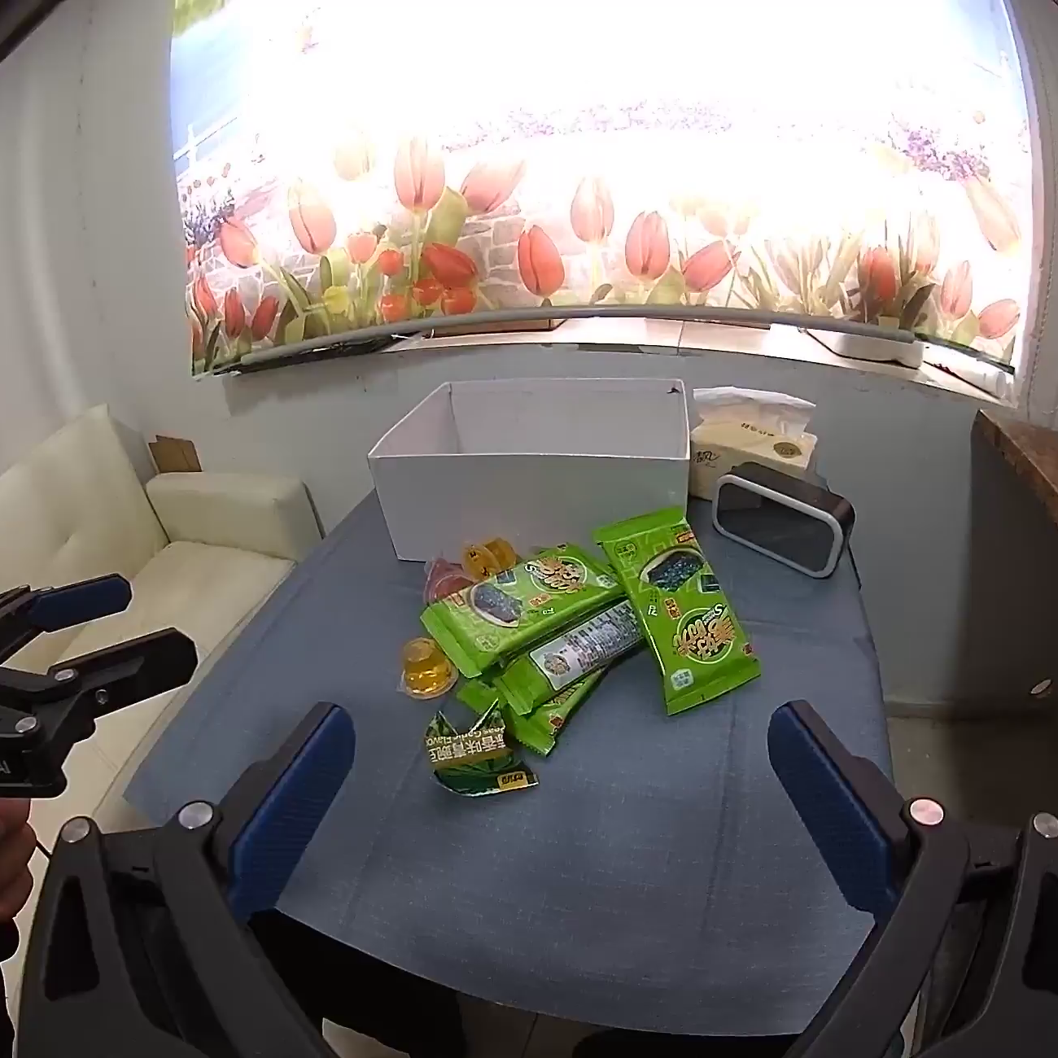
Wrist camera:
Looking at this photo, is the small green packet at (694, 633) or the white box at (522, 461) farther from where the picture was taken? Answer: The white box, by depth.
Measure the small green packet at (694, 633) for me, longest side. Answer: I make the small green packet at (694, 633) about 148 millimeters.
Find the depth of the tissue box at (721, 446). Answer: 494 millimeters from the camera.
